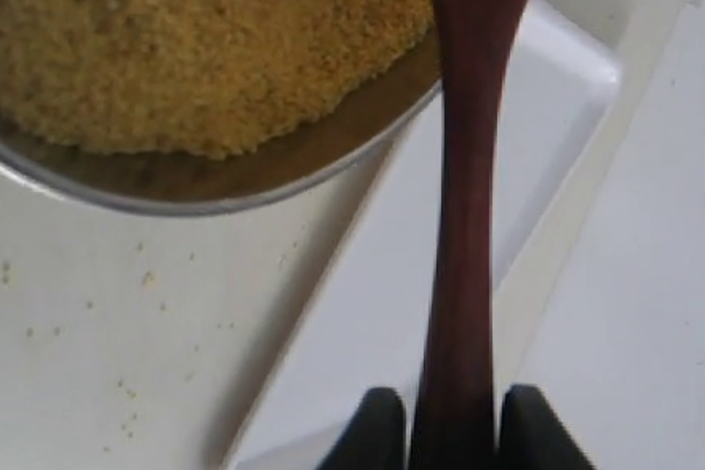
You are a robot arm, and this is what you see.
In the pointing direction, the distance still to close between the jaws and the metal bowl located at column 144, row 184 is 20 millimeters.
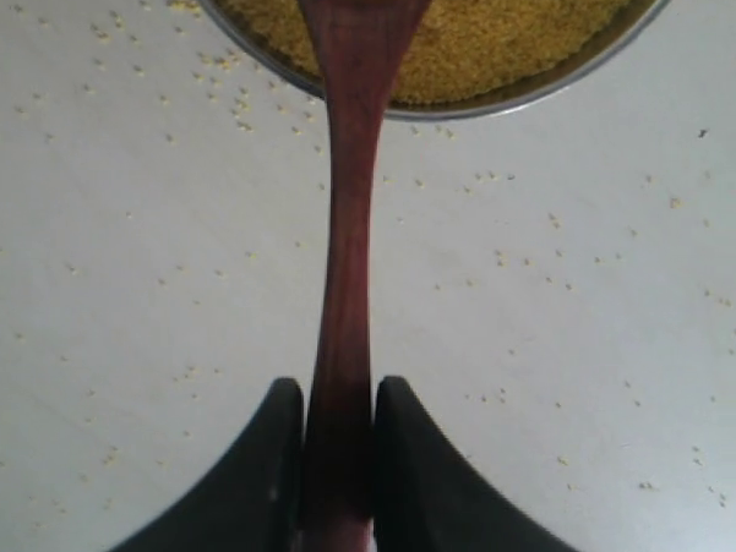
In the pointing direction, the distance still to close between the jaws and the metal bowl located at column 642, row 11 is 57 millimeters.
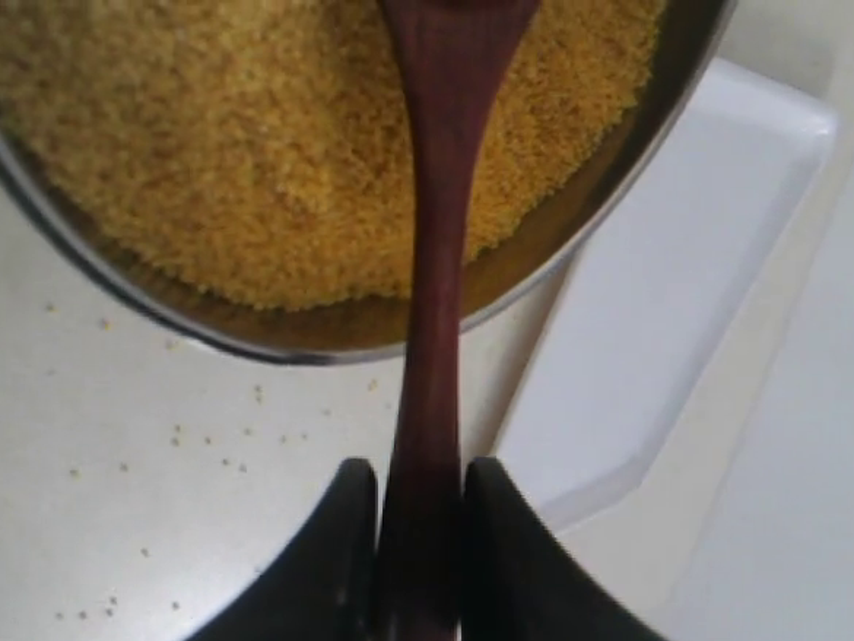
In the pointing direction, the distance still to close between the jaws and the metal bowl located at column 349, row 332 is 16 millimeters.
